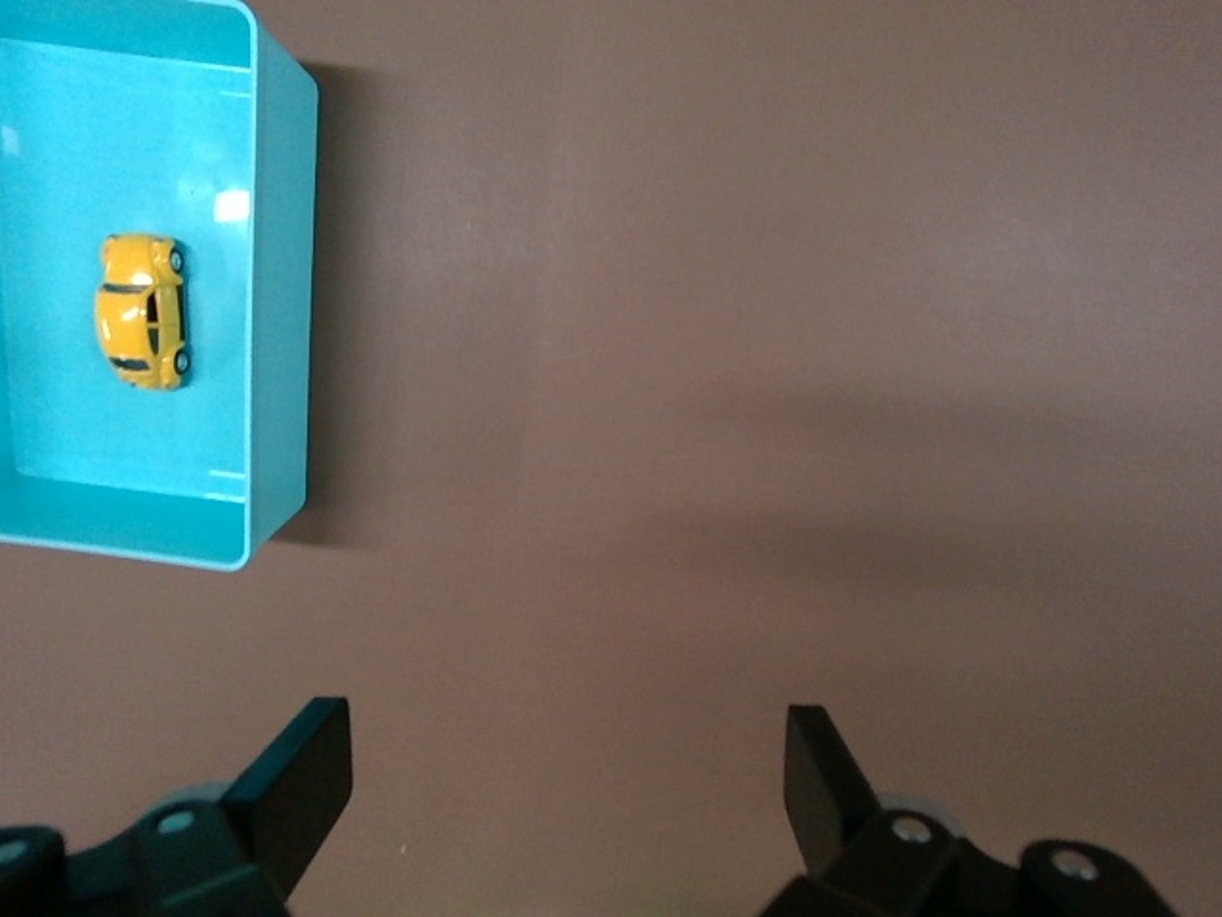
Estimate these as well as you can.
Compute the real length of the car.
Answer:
4.0 inches.
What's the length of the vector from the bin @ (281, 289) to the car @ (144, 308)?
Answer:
4.1 inches.
